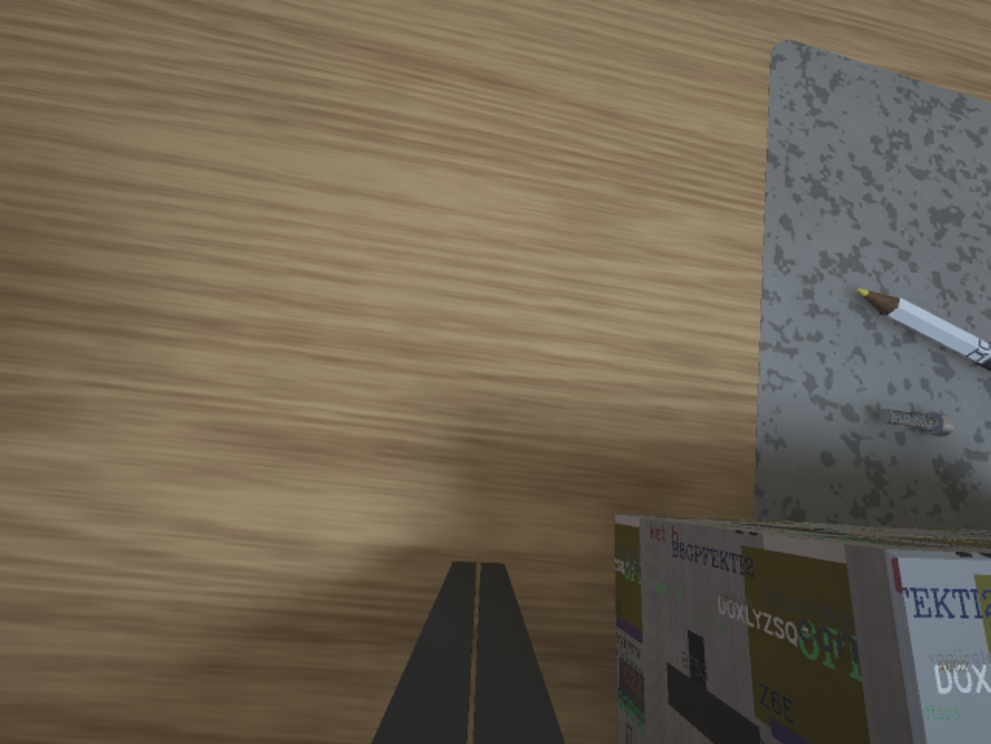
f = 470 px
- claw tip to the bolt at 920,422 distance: 15cm
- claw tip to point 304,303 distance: 9cm
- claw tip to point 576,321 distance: 8cm
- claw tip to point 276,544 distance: 5cm
